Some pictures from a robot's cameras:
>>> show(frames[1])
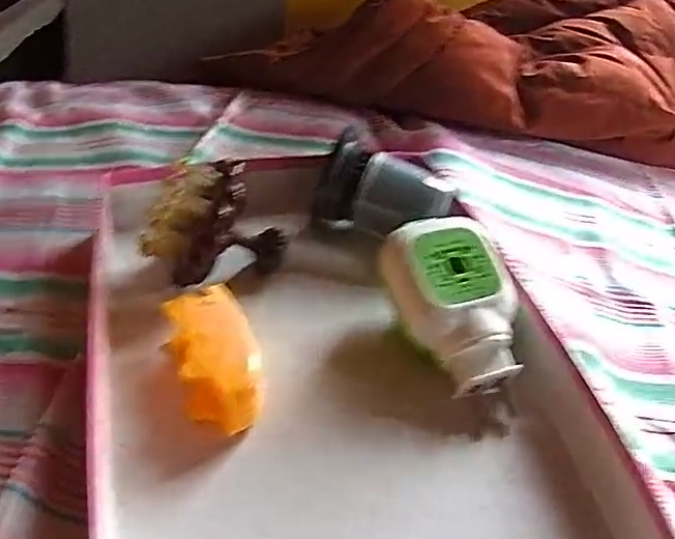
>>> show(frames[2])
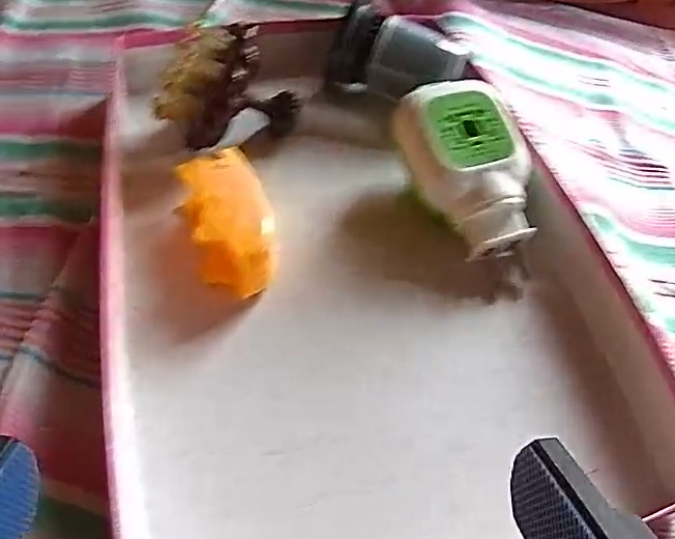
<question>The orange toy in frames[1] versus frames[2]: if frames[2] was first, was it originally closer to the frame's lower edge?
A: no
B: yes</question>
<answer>A: no</answer>
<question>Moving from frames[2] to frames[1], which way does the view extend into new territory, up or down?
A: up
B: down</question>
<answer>A: up</answer>
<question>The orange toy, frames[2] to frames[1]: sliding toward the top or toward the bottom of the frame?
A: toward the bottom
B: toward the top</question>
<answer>A: toward the bottom</answer>
